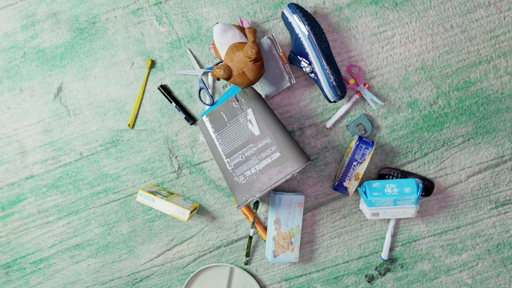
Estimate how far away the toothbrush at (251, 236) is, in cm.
93.1
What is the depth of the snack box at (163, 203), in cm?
93.1
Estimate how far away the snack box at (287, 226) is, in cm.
91.1
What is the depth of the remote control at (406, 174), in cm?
89.4
